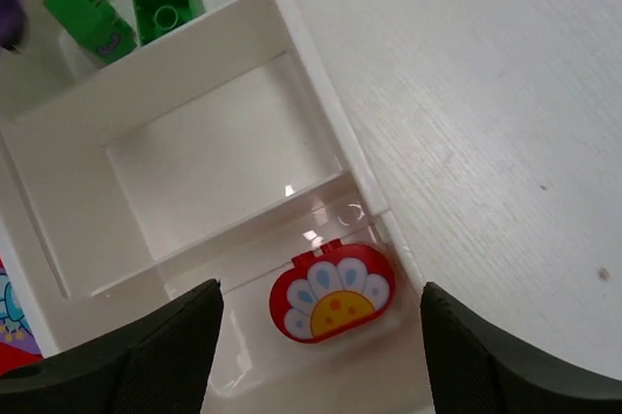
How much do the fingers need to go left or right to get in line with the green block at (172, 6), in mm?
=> left by 83 mm
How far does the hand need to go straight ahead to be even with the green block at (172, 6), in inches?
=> approx. 6.6 in
